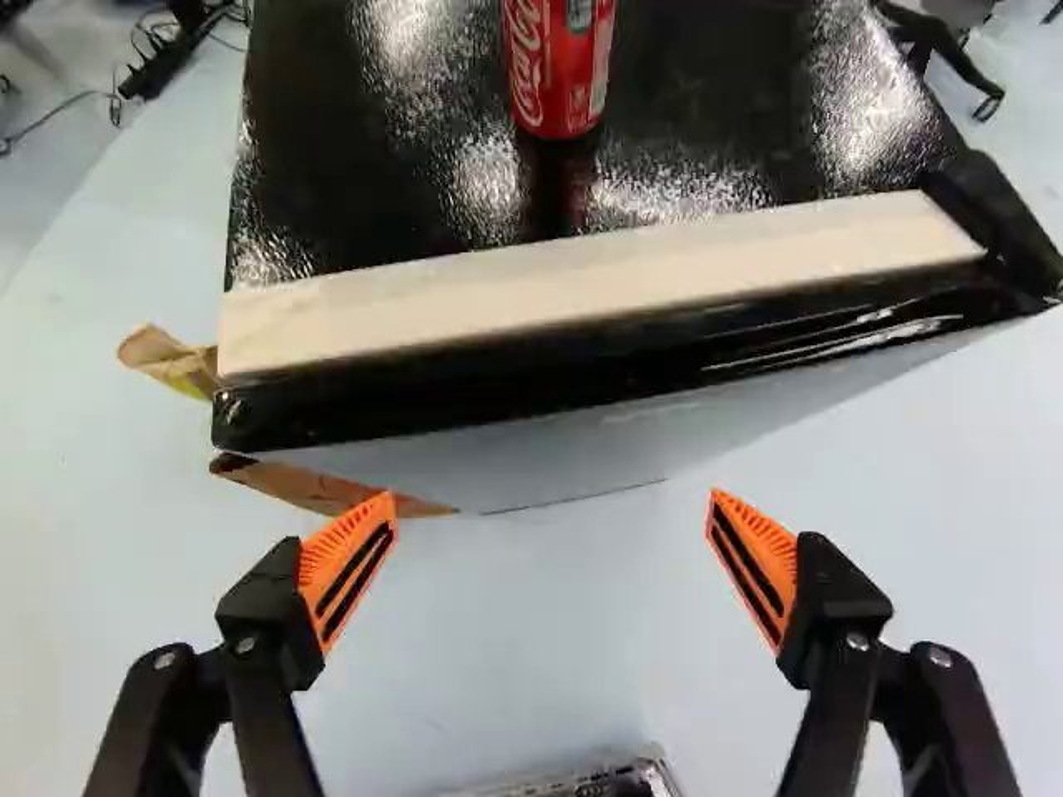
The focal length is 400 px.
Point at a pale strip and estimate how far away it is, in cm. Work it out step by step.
Pixel: (470, 298)
Edge pixels: (219, 336), (954, 223)
Apparent size = sqrt((954 - 219)**2 + (336 - 223)**2) = 744 px
True size ~ 42.6 cm
Distance = focal length * true size / apparent size = 400 * 42.6 / 744 = 22.9 cm
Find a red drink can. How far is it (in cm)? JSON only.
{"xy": [555, 40], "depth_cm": 19.4}
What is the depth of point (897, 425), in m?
1.01
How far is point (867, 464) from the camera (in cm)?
98.0
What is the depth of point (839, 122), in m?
0.26
